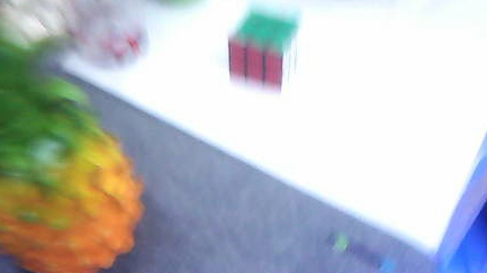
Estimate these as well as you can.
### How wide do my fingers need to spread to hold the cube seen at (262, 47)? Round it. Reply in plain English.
Around 2 inches, I'd say.

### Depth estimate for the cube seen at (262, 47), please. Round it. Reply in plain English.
Around 19 inches.

